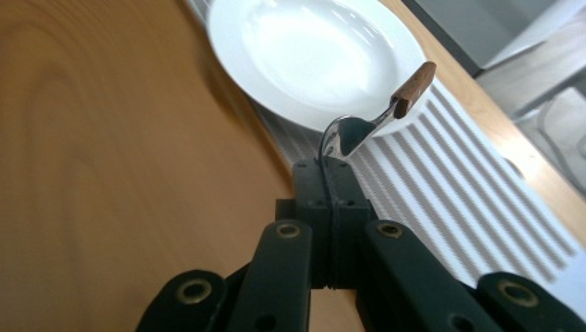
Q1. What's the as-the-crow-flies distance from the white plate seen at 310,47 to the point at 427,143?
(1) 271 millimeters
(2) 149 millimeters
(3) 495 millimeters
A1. (2)

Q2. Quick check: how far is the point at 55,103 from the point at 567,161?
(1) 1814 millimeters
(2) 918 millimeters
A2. (1)

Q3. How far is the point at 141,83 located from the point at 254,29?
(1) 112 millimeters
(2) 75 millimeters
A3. (1)

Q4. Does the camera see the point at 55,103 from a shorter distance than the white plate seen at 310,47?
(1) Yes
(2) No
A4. (1)

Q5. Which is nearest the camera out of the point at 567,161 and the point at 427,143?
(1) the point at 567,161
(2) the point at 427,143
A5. (2)

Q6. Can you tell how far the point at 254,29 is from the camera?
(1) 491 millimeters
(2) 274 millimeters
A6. (2)

